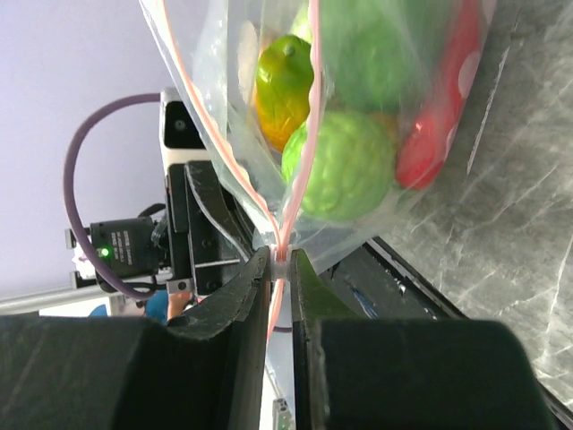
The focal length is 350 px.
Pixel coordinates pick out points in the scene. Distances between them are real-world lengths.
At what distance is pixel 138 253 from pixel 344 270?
246 mm

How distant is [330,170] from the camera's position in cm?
18.8

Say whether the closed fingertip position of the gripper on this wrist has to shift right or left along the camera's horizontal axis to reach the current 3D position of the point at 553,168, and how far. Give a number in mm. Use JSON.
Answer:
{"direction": "right", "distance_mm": 157}

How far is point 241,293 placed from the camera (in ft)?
0.310

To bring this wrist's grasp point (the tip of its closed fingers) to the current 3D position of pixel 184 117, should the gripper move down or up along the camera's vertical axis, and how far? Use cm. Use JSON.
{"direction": "up", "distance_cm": 8.9}

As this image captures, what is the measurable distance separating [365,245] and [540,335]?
195mm

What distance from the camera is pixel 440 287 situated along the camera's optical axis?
29.8 centimetres

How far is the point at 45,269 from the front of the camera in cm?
72.0

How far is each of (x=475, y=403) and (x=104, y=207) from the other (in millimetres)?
791

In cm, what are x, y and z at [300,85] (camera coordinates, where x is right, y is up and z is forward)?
(0.5, 8.5, 23.4)

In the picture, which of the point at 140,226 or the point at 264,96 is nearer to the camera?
the point at 264,96

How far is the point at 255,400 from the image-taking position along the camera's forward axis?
0.273 ft

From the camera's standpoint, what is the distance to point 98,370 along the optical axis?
1.22 inches

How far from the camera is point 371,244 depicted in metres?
0.388

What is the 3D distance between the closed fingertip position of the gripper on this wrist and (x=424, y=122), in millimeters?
118

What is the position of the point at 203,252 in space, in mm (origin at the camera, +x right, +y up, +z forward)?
(-64, -28, 253)

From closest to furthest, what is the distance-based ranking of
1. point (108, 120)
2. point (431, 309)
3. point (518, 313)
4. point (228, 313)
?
point (228, 313), point (518, 313), point (431, 309), point (108, 120)

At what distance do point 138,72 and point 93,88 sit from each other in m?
0.080

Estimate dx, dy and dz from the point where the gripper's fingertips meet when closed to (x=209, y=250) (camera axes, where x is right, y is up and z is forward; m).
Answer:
(-0.056, -0.009, 0.106)

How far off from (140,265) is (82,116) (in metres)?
0.445

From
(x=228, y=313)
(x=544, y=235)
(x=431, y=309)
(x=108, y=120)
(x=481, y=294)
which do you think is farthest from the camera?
(x=108, y=120)

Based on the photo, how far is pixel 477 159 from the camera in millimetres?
249

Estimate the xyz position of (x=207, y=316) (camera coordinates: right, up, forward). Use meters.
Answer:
(-0.019, -0.023, 0.078)

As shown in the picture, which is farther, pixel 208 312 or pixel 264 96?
pixel 264 96

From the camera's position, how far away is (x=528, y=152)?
0.215 meters

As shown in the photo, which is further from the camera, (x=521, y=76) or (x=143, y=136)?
(x=143, y=136)

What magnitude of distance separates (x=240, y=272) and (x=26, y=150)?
2.243 feet
